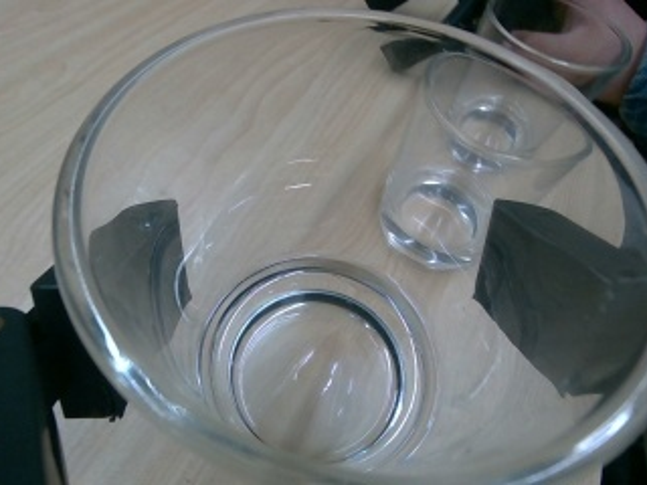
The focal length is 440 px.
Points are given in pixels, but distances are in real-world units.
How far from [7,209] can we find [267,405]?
0.16 metres

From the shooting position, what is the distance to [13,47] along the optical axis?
278mm

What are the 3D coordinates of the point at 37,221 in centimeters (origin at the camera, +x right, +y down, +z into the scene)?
(-14.0, -1.0, 20.8)

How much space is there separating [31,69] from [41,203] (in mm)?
113

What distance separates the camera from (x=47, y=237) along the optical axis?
0.20 metres

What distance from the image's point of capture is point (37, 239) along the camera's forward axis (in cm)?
20.3

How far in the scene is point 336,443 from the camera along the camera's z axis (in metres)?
0.16

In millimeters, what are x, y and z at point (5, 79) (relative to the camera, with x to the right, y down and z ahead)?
(-196, -100, 260)

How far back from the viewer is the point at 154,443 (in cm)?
16.3

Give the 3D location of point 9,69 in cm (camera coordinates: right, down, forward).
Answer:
(-19.7, -10.8, 26.5)

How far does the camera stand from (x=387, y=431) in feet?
0.53

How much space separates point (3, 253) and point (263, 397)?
0.14m

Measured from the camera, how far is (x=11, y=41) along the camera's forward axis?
28.1 cm

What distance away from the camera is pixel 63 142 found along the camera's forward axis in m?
0.24

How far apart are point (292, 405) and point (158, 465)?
0.178 feet

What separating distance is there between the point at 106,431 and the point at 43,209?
117 millimetres

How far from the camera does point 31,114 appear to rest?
247 mm
